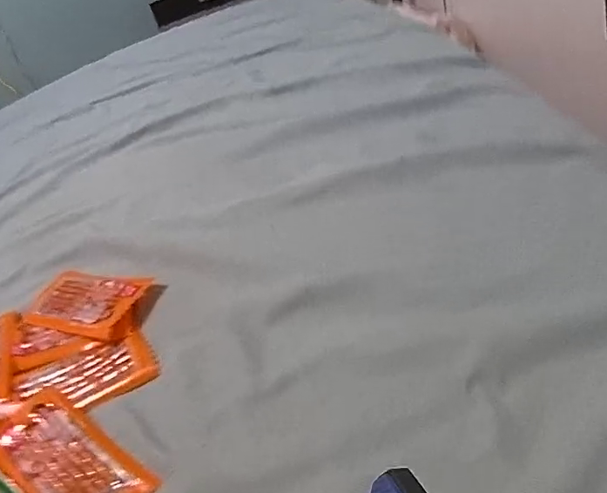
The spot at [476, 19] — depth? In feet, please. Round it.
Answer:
4 feet
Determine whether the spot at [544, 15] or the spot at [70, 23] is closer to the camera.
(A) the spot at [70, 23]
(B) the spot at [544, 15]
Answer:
B
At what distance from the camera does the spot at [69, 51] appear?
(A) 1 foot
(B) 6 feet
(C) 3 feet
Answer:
B
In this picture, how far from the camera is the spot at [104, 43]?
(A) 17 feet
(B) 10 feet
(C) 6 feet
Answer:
C
